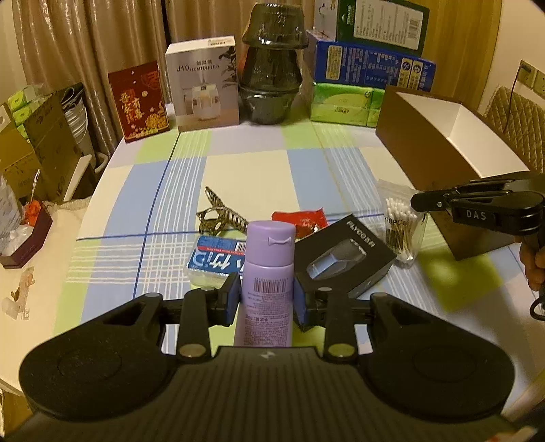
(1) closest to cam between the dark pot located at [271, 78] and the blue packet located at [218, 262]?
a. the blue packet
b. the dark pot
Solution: a.
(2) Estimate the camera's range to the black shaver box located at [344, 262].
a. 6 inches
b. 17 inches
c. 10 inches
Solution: c.
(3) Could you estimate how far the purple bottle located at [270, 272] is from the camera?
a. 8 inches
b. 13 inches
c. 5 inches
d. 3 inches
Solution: c.
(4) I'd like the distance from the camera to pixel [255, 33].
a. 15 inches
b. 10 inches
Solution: a.
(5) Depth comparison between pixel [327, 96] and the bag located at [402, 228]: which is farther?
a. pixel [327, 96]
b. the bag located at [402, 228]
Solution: a.
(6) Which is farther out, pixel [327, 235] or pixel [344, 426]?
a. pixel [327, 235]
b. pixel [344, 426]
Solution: a.
